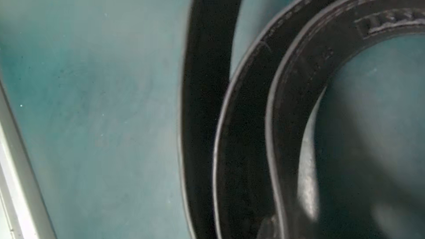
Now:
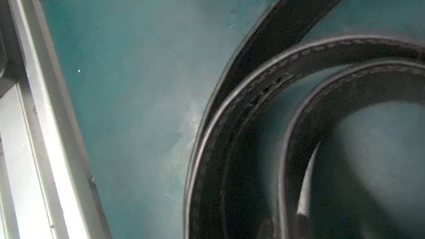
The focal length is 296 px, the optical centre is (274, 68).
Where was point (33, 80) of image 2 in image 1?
out of view
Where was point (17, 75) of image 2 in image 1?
out of view
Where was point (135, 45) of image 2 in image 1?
[60, 77]
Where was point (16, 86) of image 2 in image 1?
out of view
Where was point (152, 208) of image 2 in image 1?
[78, 203]
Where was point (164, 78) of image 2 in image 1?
[81, 99]
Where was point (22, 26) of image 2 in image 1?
out of view
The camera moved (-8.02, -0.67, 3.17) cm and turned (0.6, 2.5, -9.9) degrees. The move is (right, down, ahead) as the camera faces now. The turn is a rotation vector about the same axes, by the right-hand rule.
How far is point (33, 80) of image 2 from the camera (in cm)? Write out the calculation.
Same point in image 1: out of view, so can't triangulate
Depth ≈ 18.6 cm
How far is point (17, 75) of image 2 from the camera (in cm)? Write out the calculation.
Same point in image 1: out of view, so can't triangulate
Depth ≈ 19.1 cm
